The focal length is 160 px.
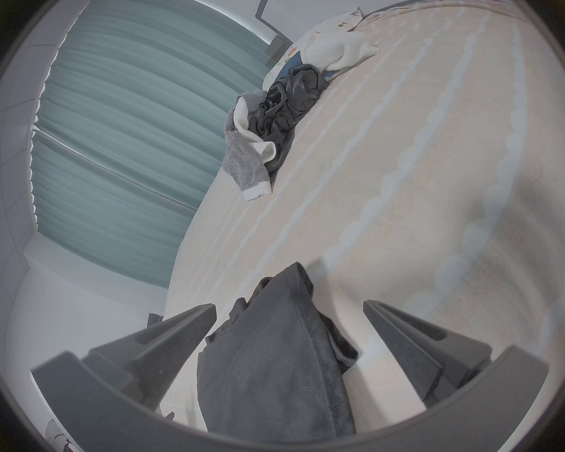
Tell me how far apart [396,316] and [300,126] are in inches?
13.92

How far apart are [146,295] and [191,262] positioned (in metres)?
2.226

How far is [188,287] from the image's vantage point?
0.524 meters

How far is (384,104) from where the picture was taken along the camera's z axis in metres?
0.146

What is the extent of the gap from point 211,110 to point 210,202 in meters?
0.948

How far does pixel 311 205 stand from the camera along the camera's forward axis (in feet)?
0.610

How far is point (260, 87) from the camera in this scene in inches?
44.07

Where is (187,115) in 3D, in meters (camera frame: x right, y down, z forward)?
(-0.813, -0.937, 1.078)

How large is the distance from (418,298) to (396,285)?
0.017 meters

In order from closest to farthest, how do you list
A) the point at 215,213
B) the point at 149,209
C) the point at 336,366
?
the point at 336,366 < the point at 215,213 < the point at 149,209

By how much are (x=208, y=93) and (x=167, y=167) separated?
0.761m

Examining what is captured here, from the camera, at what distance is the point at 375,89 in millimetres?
166

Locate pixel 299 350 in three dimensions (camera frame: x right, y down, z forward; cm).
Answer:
(1.2, 9.4, 10.3)

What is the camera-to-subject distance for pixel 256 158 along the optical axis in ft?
0.889

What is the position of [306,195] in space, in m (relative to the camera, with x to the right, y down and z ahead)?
(0.030, -0.039, 0.200)

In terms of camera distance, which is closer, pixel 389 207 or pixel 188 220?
pixel 389 207

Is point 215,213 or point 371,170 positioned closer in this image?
point 371,170

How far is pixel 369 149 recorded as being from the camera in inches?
5.75

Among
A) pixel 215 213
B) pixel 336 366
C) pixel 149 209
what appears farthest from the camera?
pixel 149 209

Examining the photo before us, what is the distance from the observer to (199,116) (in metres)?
1.119

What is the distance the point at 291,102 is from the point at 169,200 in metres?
1.671

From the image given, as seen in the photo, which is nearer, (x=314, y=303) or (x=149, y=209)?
(x=314, y=303)

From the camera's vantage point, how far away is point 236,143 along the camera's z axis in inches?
10.36
